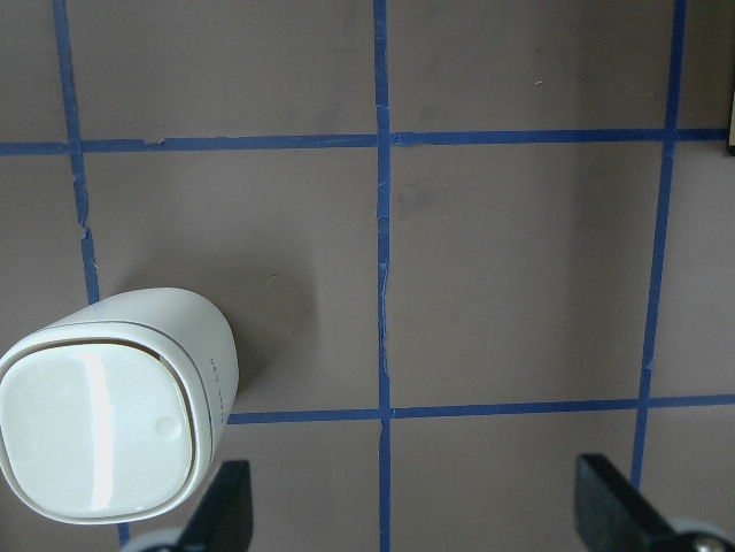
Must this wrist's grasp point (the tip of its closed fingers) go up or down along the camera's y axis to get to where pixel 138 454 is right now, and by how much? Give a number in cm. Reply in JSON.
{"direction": "down", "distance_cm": 5.3}

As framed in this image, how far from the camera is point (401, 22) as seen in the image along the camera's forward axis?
40.7 cm

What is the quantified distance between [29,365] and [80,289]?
0.460 feet

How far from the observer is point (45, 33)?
394 mm

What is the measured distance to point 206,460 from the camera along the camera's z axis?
338mm

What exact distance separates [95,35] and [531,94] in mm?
338

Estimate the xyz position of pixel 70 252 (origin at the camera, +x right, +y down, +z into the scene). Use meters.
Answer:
(-0.248, -0.016, 0.432)

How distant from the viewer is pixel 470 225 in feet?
1.456

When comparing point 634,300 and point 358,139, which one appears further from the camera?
point 634,300

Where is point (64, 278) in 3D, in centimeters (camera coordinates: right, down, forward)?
(-25.5, 0.5, 43.6)

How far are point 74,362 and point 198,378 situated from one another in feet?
0.232

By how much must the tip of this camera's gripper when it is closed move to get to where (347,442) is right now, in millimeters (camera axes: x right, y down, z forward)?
(-35, 93, 321)

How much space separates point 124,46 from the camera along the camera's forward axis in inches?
15.78

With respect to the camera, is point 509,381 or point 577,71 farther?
point 509,381

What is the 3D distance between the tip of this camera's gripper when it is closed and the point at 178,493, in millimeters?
236

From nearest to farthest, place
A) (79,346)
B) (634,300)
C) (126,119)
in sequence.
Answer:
(79,346), (126,119), (634,300)

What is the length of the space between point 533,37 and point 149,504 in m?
0.431

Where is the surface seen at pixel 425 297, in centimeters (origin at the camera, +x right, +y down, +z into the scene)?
(4.4, 2.1, 45.5)

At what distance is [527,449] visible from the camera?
49.1cm

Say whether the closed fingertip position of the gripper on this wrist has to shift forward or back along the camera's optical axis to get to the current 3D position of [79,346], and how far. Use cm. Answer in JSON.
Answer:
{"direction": "forward", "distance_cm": 15.0}

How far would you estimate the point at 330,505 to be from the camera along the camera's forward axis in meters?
0.494

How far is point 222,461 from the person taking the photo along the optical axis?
1.573 feet

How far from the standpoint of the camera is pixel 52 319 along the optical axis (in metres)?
0.444

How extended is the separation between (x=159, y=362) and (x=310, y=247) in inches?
6.45

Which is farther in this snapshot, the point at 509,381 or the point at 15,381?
the point at 509,381

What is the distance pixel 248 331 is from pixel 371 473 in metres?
0.173

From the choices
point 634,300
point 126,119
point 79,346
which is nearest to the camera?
point 79,346
